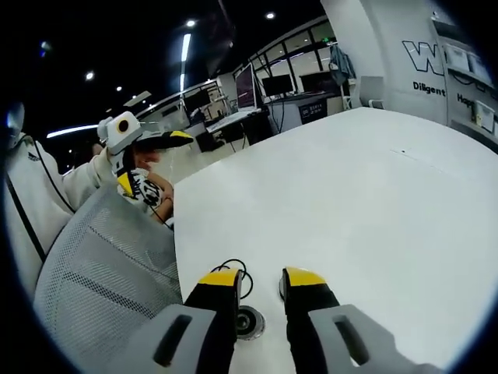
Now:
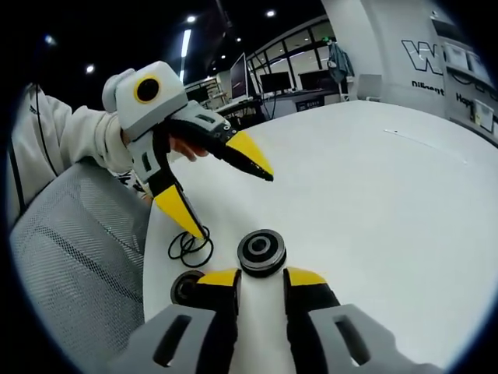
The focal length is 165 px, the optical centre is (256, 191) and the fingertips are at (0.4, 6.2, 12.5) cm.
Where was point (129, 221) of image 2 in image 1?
[155, 247]
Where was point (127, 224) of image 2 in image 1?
[153, 250]
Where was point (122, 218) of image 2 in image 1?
[148, 245]
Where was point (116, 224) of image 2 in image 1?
[143, 253]
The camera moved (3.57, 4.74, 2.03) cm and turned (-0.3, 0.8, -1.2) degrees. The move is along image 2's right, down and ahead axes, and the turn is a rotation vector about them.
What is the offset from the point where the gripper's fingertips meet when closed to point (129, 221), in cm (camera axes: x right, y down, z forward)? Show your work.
Same point in image 1: (155, 247)
Lens distortion: too large to triangulate
Depth ≈ 23.2 cm
Right of the camera ≈ -23.1 cm
Down from the camera ≈ 5.5 cm
From the fingertips = (right, down, depth) - fingertips = (-23.1, 5.5, 23.2) - (0.4, 6.2, 12.5) = (-23.5, -0.7, 10.7) cm
Between the fingers? no
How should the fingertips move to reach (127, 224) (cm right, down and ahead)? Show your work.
Same point in image 1: (153, 250)
Lens distortion: too large to triangulate
Depth ≈ 22.3 cm
Right of the camera ≈ -22.9 cm
Down from the camera ≈ 5.8 cm
From the fingertips = (right, down, depth) - fingertips = (-22.9, 5.8, 22.3) - (0.4, 6.2, 12.5) = (-23.3, -0.4, 9.8) cm
Between the fingers? no
